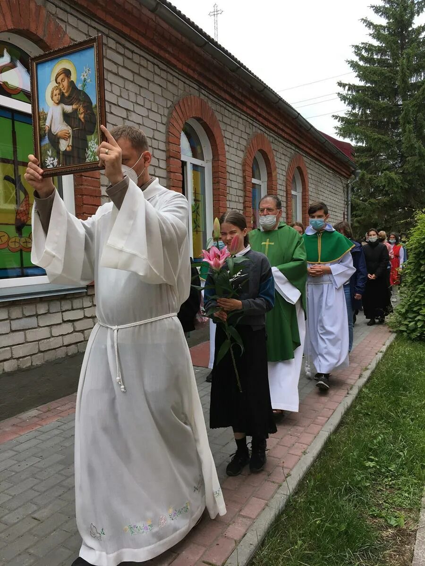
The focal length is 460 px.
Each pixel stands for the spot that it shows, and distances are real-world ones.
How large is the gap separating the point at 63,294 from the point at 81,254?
2.79 m

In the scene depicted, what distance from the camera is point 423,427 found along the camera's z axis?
13.3 ft

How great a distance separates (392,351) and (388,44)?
79.9 ft

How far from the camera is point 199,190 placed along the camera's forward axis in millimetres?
8289

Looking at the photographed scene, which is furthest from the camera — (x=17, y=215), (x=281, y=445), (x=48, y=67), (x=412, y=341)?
(x=412, y=341)

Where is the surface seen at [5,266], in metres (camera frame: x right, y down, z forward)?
(-2.11, -0.17, 4.67)

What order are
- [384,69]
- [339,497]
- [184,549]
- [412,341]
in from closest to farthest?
[184,549]
[339,497]
[412,341]
[384,69]

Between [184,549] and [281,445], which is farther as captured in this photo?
[281,445]

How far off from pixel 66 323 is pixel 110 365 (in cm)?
309

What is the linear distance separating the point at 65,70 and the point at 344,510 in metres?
2.81

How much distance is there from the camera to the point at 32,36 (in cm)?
466

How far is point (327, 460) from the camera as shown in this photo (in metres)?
3.49

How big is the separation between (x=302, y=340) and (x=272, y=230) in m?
1.11

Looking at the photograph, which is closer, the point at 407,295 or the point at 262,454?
the point at 262,454

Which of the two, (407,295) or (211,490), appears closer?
(211,490)

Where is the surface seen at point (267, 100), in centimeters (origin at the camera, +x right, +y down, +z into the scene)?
(119, -394, 991)

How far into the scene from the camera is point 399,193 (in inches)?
969

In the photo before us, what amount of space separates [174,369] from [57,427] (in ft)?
8.08

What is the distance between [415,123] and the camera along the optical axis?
82.1 feet

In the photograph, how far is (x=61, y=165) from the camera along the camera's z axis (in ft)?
6.63

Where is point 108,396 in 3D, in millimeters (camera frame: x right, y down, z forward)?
(-506, 556, 2236)

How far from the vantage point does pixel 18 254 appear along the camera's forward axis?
4.78m

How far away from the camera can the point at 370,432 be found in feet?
13.0
